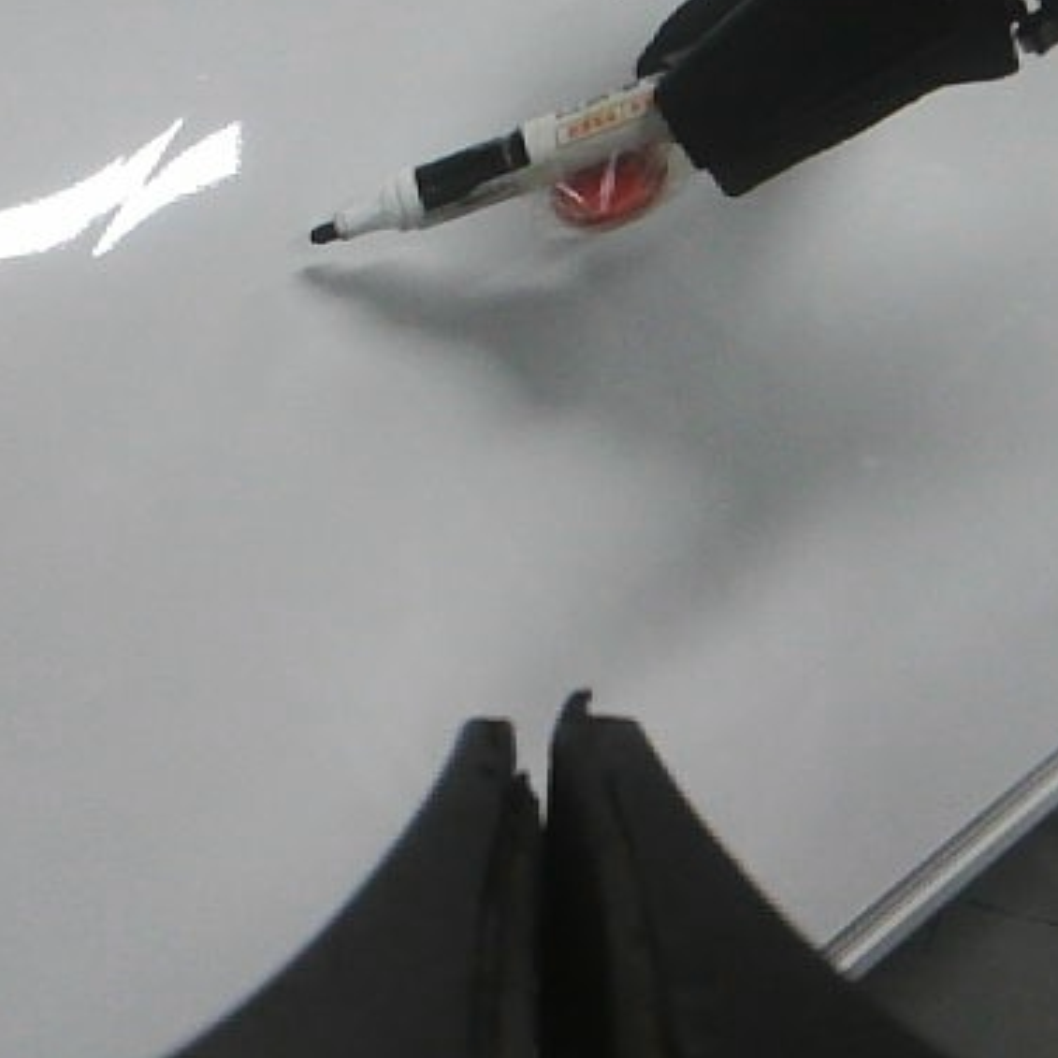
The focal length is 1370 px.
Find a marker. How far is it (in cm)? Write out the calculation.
Pixel: (534, 158)
Edges: (312, 241), (655, 108)
Apparent span = √((655 − 312)² + (241 − 108)²) = 368 px
Actual span ≈ 9.1 cm
Distance = focal length × actual span ÷ apparent span = 1370 × 9.1 ÷ 368 = 33.9 cm
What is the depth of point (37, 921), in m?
0.321
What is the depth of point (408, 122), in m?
0.356
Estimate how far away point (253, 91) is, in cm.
33.6
